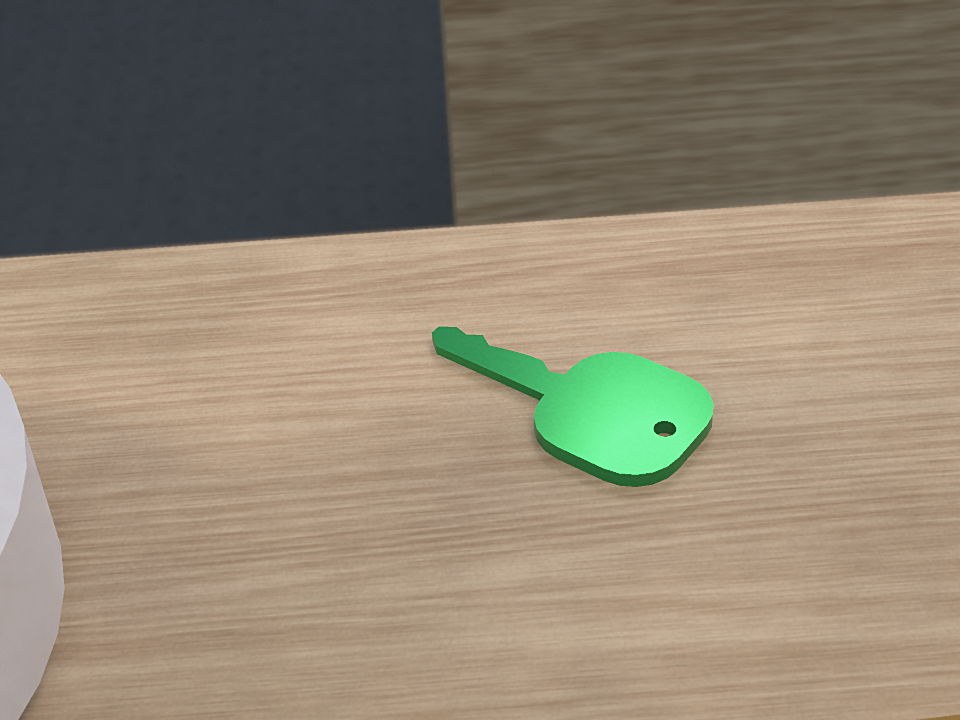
The z-distance from the camera to the spot at (583, 462) is 280 millimetres.
Of the two, the spot at (837, 0) and the spot at (263, 522), the one nearest the camera is the spot at (263, 522).
Between the spot at (27, 590) and the key at (599, 408), the greater distance from the camera belongs to the key at (599, 408).
Looking through the camera, the spot at (54, 454) is about 290 millimetres away.
The camera is separated from the spot at (58, 525) by 277 millimetres.
